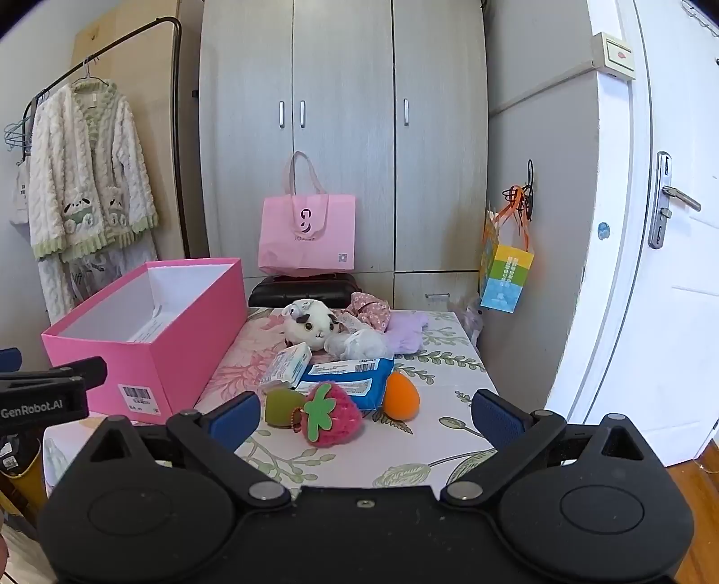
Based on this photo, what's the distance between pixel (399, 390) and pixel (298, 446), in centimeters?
11.5 cm
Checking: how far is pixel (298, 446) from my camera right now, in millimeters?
308 mm
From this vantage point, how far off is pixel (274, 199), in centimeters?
105.6 cm
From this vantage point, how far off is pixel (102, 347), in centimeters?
27.1 cm
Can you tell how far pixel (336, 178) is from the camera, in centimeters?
109.3 cm
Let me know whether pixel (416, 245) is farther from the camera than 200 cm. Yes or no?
no
